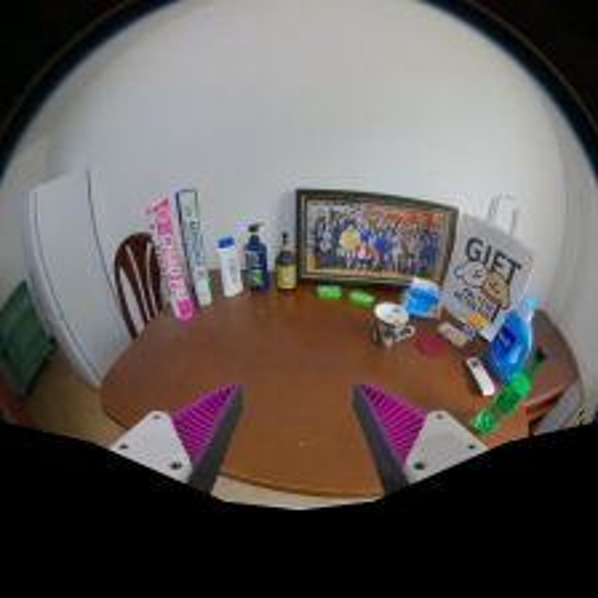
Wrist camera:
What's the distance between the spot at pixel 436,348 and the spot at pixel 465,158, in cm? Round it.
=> About 74 cm.
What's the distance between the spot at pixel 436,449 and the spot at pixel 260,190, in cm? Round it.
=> About 91 cm.
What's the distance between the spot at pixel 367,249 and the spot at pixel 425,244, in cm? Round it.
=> About 24 cm.
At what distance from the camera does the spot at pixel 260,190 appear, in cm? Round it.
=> About 81 cm.
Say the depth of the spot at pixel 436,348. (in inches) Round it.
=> About 23 in.
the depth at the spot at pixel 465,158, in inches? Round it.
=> About 24 in.
